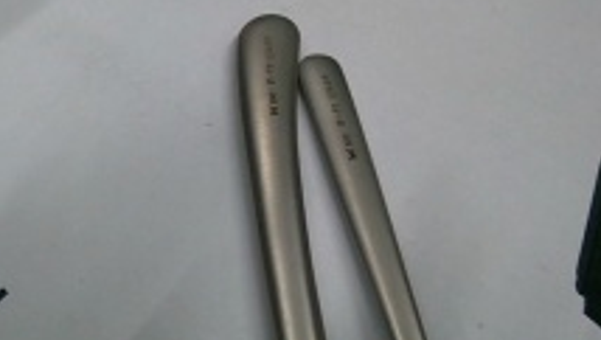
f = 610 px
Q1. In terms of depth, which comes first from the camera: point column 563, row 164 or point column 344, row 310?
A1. point column 344, row 310

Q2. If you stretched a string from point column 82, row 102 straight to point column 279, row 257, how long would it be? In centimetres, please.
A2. 6.8

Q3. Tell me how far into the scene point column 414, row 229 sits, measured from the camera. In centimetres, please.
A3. 15.3

